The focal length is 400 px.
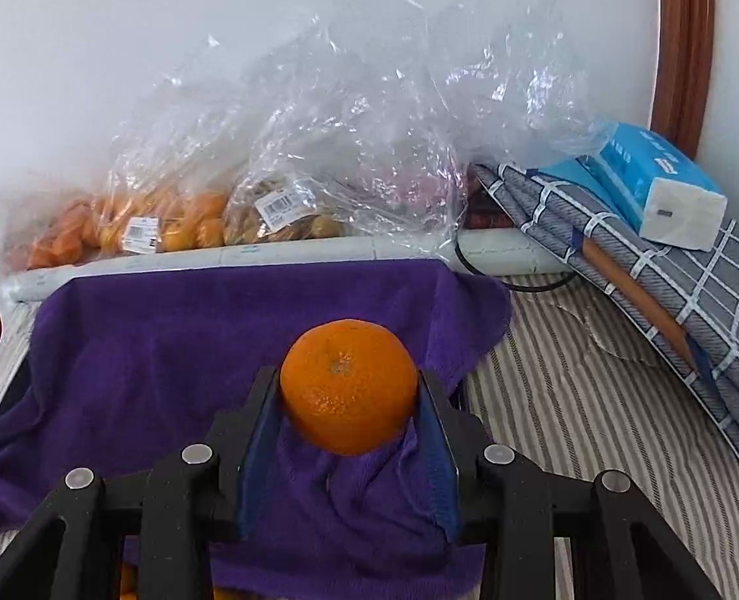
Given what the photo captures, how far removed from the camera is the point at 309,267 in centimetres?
27.7

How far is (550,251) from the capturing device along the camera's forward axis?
10.77 inches

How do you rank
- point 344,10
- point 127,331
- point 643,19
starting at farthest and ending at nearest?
1. point 643,19
2. point 127,331
3. point 344,10

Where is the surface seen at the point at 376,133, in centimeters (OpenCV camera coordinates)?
(0.7, -13.3, 30.2)

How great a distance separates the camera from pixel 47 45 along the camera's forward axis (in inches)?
10.87

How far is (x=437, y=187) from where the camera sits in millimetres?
276

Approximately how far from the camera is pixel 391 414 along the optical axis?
107 mm

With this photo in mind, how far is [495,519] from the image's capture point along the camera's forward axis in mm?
64

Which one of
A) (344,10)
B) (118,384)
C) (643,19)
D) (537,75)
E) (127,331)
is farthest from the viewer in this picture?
(643,19)

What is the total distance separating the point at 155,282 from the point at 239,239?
0.274 feet

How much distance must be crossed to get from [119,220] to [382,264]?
0.301 meters

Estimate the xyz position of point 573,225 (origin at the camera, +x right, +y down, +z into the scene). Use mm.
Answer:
(141, -49, 247)

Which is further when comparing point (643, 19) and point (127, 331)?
point (643, 19)

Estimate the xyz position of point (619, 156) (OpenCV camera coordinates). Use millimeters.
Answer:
(225, -123, 290)

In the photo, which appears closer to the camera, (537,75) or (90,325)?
(537,75)

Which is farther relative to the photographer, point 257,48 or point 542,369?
point 257,48

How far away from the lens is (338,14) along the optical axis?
0.690ft

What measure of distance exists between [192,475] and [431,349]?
0.178m

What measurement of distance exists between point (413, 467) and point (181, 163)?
1.151 ft

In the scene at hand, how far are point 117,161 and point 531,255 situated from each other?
1.393 ft

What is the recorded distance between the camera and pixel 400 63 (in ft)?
0.786

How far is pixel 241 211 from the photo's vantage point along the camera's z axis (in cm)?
33.7

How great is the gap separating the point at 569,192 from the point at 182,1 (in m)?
0.395
